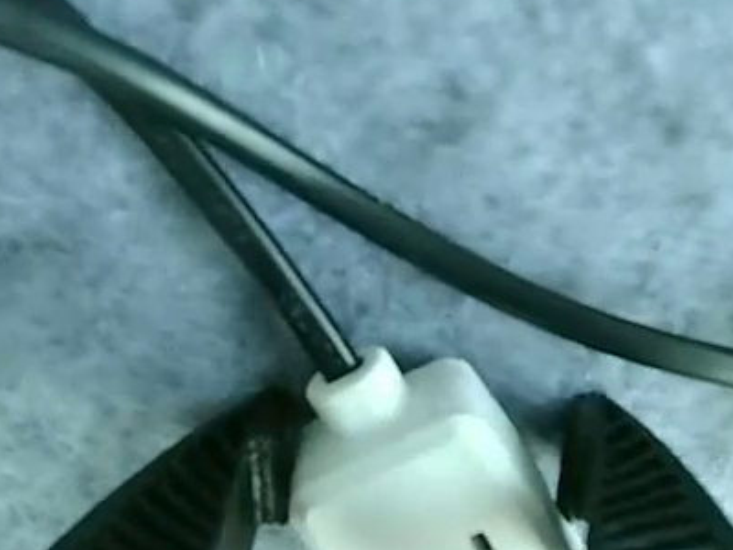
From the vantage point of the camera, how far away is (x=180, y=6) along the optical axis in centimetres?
8.0

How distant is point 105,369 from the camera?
0.321ft

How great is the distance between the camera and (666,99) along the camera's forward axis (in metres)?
0.08

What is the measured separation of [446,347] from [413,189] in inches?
0.80

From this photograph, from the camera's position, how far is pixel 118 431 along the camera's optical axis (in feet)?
0.33

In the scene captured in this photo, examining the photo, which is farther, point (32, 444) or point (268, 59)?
point (32, 444)

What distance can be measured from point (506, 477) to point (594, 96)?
0.137 ft

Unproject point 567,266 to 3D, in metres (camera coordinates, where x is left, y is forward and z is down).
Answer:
(-0.022, 0.089, -0.001)

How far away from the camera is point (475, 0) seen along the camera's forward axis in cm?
8.0

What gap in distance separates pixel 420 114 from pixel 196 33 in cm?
2.4

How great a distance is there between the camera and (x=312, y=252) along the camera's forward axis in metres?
0.09

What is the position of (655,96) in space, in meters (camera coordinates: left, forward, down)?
(-0.028, 0.081, -0.018)

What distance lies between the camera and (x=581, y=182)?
0.279ft

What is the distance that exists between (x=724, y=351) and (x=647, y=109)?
0.03 m

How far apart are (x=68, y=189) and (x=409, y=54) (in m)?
0.04

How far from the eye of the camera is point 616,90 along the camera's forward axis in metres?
0.08

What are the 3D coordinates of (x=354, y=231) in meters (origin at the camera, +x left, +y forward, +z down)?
(0.001, 0.088, -0.005)

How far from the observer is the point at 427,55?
8.0cm
